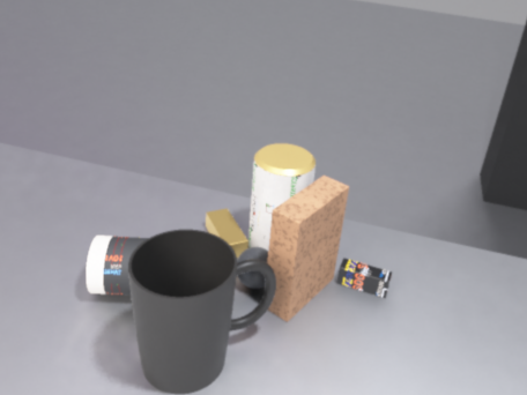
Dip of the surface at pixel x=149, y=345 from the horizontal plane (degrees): 86
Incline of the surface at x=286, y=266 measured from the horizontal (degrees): 90
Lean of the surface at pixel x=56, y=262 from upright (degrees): 90
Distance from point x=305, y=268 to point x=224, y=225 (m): 0.14
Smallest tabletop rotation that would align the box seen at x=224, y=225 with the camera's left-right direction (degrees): 66
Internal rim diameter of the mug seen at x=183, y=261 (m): 0.08
